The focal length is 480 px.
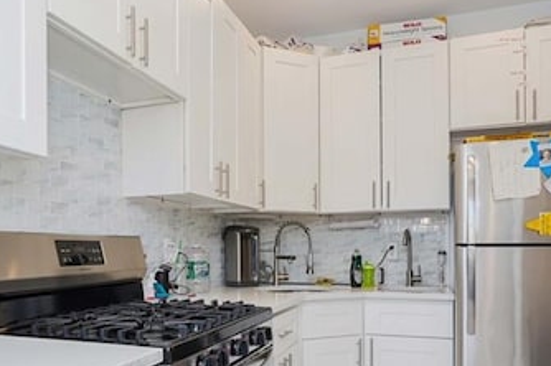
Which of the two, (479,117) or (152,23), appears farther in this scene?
(479,117)

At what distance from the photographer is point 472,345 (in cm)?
228

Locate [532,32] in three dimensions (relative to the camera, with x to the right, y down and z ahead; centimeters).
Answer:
(141, -81, 288)

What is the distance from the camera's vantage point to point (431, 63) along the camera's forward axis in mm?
3001

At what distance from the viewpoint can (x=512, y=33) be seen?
2905 mm

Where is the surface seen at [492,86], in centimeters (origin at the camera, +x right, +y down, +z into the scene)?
(123, -53, 290)

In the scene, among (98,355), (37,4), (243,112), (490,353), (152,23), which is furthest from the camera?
(243,112)

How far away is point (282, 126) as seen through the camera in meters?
3.01

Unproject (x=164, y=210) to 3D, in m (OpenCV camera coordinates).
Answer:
(-0.57, 0.15, 2.42)

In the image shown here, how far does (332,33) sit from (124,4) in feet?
7.08

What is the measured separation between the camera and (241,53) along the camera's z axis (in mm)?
2676

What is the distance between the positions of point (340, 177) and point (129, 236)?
1485 millimetres

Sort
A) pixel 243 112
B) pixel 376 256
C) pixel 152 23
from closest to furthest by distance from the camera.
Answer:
pixel 152 23 < pixel 243 112 < pixel 376 256

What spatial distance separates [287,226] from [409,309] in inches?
42.8

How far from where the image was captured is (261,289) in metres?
2.88

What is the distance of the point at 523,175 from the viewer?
7.52 ft

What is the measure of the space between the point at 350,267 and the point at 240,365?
1862mm

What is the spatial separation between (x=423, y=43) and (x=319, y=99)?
676 millimetres

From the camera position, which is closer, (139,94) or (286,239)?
(139,94)

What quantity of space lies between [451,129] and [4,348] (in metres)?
2.61

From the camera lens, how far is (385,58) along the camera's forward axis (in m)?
3.08

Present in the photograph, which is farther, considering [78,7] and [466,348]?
[466,348]

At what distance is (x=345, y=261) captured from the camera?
325 cm
